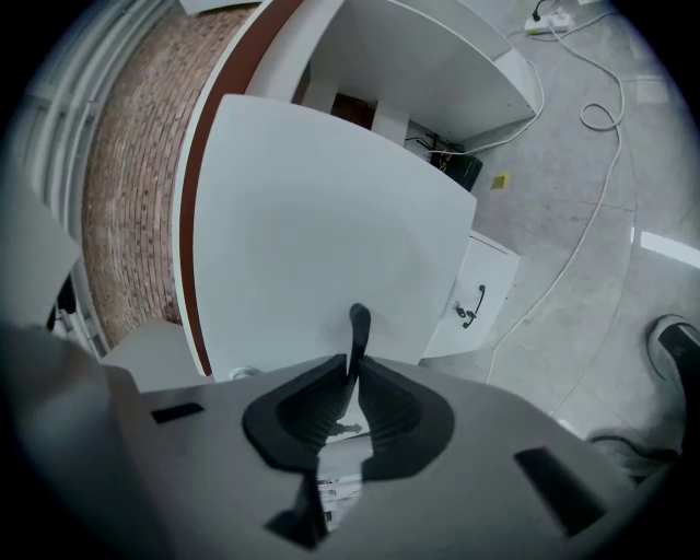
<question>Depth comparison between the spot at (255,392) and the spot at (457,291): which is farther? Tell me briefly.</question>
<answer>Probably the spot at (457,291).</answer>
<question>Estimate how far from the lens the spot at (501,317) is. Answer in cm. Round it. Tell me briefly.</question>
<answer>40 centimetres, roughly.</answer>
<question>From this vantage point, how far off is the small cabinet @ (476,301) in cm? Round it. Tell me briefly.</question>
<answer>Roughly 35 centimetres.</answer>
